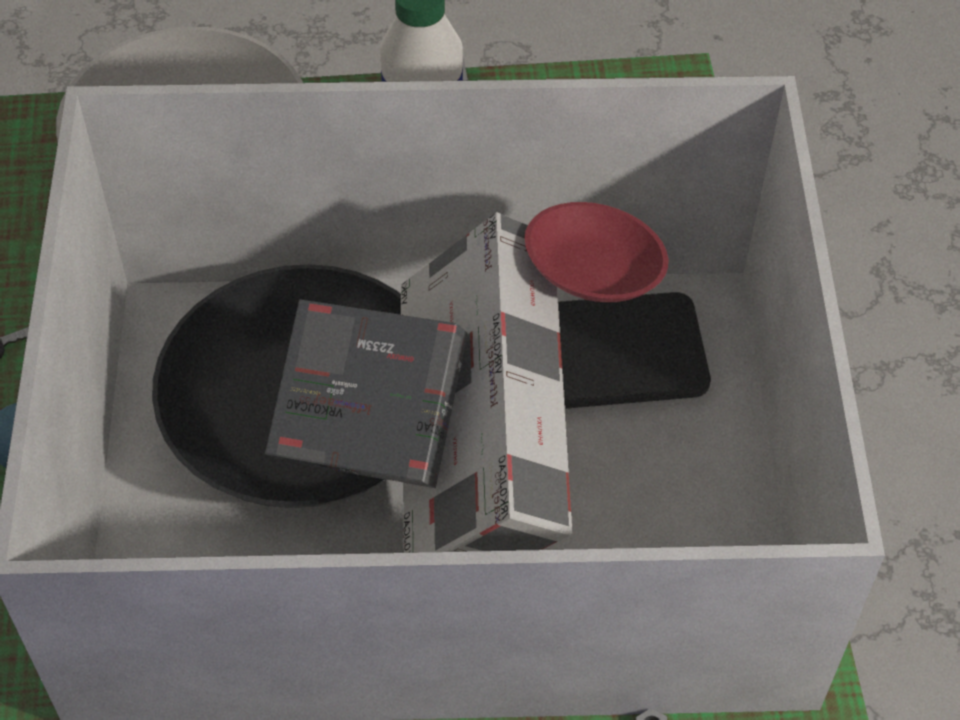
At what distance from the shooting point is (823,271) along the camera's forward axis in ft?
2.794

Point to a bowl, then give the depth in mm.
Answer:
(596,251), 923 mm

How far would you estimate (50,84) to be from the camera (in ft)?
8.048

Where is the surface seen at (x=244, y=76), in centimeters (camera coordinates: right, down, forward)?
(-15.8, -19.0, 112.9)

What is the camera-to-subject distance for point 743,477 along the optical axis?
0.976m

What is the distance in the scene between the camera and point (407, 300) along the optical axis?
954mm

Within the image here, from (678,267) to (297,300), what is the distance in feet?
0.785

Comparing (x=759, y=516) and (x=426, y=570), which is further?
(x=759, y=516)

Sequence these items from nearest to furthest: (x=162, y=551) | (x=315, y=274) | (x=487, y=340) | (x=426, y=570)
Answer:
(x=426, y=570), (x=487, y=340), (x=162, y=551), (x=315, y=274)

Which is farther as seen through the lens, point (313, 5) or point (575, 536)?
point (313, 5)

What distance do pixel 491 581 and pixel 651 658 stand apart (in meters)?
0.117

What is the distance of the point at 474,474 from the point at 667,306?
238 millimetres

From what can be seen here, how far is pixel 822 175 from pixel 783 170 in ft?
4.819

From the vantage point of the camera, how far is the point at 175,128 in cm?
94.2

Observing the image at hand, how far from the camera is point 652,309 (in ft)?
3.399

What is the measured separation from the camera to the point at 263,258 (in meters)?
1.039

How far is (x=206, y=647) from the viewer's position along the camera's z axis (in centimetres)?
81.5

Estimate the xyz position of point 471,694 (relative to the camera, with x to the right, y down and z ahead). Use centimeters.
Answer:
(-0.4, 17.2, 86.8)
